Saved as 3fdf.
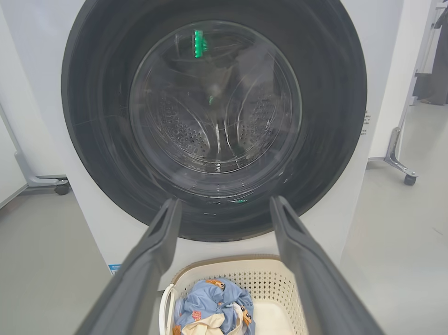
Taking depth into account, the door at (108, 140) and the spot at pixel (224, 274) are 16 inches apart.
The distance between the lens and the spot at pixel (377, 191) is 40 inches.
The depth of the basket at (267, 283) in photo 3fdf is 22 inches.
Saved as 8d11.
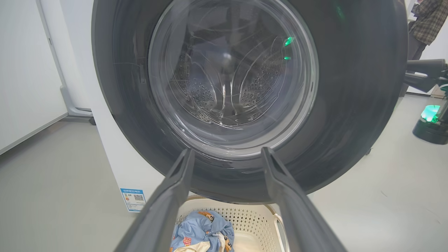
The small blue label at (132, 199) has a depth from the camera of 21 inches.
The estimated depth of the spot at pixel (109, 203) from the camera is 24 inches.
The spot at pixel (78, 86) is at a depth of 39 inches.
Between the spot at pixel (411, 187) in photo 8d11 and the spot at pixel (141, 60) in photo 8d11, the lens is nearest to the spot at pixel (141, 60) in photo 8d11.
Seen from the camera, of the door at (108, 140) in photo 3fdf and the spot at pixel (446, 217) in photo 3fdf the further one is the spot at pixel (446, 217) in photo 3fdf.
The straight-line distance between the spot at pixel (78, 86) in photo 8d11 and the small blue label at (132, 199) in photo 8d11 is 35 inches.
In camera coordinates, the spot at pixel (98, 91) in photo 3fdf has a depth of 14 inches.
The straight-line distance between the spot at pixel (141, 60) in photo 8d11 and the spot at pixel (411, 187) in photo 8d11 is 48 inches.
